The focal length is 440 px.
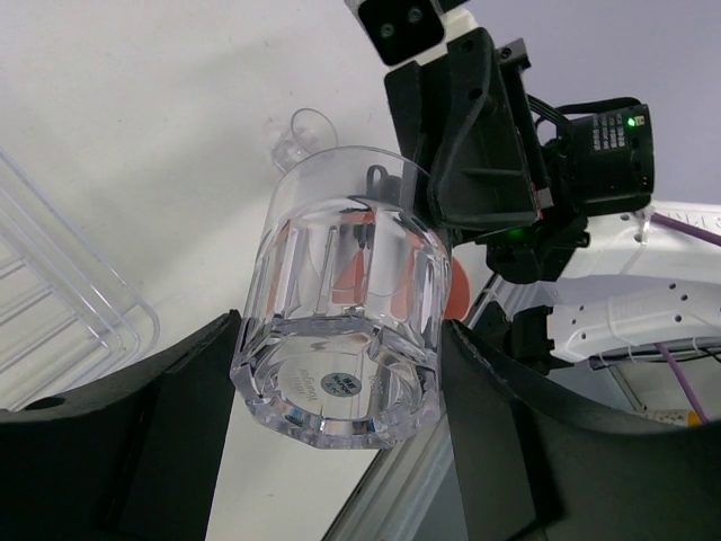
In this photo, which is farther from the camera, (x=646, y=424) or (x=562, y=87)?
(x=562, y=87)

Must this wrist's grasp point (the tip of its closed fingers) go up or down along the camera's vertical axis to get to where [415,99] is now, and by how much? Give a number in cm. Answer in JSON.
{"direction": "up", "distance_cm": 10.6}

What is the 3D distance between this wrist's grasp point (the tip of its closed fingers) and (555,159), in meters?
0.207

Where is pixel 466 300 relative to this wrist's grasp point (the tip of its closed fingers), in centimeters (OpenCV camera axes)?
(13.1, 1.4, 36.2)

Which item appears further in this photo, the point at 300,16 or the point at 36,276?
the point at 300,16

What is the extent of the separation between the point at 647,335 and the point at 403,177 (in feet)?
1.439

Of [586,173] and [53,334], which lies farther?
[53,334]

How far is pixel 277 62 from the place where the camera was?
23.81 inches

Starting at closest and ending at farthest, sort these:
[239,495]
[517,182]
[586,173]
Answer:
[517,182], [586,173], [239,495]

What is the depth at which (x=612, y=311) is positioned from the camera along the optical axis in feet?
1.652

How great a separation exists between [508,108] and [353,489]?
0.441m

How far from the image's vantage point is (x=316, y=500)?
0.470m

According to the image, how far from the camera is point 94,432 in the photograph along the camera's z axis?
0.065 meters

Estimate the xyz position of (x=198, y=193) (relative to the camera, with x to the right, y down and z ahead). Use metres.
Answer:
(-0.176, -0.088, 0.484)

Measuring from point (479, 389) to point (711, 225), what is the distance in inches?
13.72

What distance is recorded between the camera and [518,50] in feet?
0.739

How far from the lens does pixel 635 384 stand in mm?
1005

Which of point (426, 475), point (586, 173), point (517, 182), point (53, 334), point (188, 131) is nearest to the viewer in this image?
point (517, 182)

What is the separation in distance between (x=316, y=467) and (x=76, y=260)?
1.041 feet

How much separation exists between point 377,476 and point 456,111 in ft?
1.477

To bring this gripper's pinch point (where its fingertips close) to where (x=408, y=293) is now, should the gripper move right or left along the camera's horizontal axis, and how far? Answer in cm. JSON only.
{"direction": "right", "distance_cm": 2.1}

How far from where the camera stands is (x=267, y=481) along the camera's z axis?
1.456ft

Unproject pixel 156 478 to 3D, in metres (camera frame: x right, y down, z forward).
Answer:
(-0.039, 0.040, 0.085)

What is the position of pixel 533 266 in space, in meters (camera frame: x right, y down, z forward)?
(0.135, -0.005, 0.340)

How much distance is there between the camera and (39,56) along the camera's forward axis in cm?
42.2

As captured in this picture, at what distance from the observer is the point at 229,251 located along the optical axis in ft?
1.595
